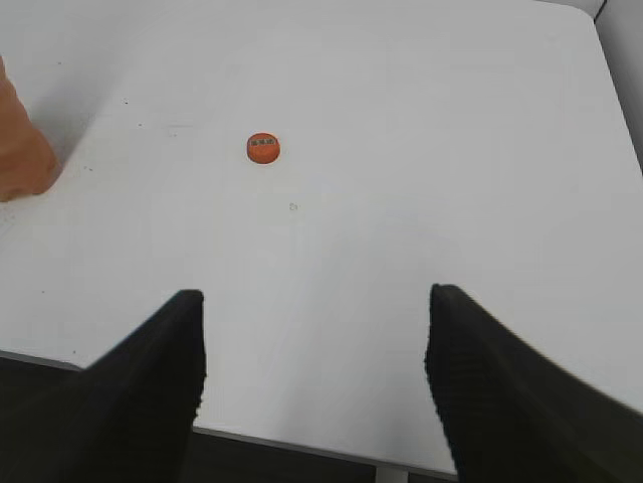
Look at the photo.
From fingertips to the bottle at (30, 166), what's the distance? No need to be exact. Reply in plain English.

That's about 14 in.

